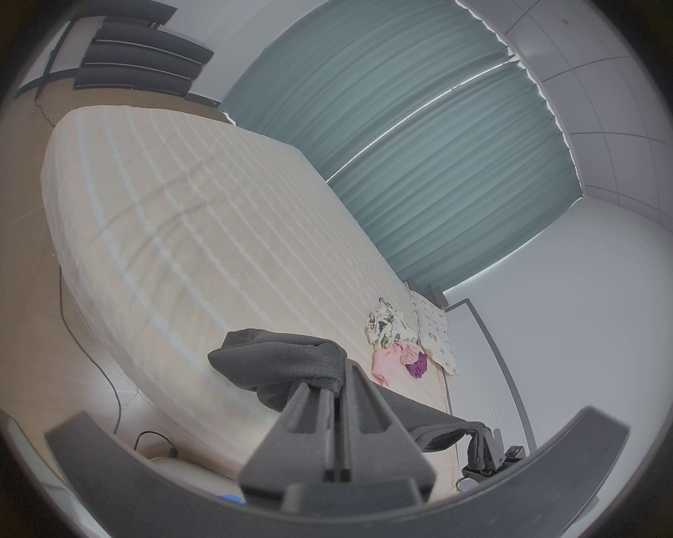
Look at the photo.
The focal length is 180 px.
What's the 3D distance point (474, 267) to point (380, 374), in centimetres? 184.8 centimetres
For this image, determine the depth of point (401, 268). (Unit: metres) 1.903 metres
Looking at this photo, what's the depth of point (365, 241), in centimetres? 128.8 centimetres
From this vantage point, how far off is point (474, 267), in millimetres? 1694 millimetres
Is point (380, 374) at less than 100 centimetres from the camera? yes
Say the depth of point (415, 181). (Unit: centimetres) 147.6 centimetres
